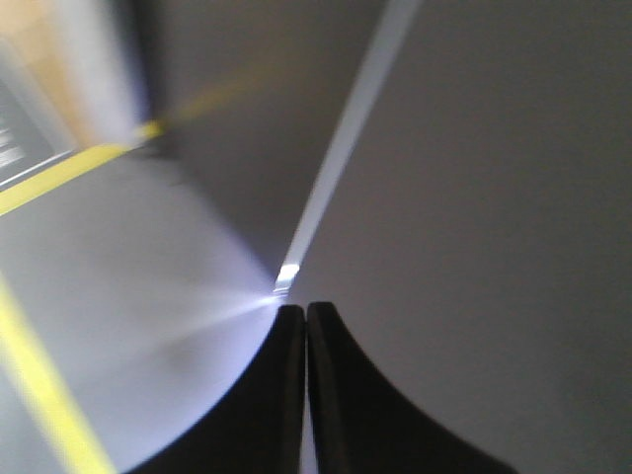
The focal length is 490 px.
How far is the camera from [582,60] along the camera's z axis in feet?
1.045

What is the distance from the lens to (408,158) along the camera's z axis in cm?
51.4

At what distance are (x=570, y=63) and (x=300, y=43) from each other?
1.053 feet

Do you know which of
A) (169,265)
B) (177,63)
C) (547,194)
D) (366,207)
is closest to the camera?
(547,194)

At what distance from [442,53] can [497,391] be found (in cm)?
31.8

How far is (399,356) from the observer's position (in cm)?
63.9

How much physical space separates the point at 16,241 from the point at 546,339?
3.810ft

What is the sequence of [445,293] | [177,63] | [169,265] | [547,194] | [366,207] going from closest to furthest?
1. [547,194]
2. [445,293]
3. [366,207]
4. [177,63]
5. [169,265]

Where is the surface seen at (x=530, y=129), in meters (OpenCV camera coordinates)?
(0.170, -0.066, 0.371)

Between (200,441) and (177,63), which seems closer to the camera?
(200,441)

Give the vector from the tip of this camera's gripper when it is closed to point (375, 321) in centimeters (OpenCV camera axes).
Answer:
(9.8, 11.4, 55.9)

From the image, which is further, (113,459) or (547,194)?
(113,459)

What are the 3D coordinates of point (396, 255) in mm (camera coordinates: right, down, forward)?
(111, 46, 593)

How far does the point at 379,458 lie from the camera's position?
0.198 ft

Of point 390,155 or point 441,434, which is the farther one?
point 390,155

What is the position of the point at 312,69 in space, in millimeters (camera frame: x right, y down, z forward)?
(9, -175, 578)

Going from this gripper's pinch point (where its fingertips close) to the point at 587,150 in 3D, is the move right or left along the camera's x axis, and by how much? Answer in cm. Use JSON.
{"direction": "right", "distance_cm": 19.2}

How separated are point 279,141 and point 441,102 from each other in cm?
33.5

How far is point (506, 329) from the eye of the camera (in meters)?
0.442

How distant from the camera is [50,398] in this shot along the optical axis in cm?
102.3

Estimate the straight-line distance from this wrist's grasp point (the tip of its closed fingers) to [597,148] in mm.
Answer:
296

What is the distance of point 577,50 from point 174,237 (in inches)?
40.13

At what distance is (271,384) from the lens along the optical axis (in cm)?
8.1

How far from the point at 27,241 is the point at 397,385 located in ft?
3.744

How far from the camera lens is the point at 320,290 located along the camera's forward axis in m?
0.834

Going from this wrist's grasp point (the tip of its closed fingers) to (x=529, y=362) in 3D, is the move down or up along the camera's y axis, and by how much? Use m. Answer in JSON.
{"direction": "down", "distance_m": 0.096}

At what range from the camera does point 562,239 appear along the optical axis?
371 millimetres
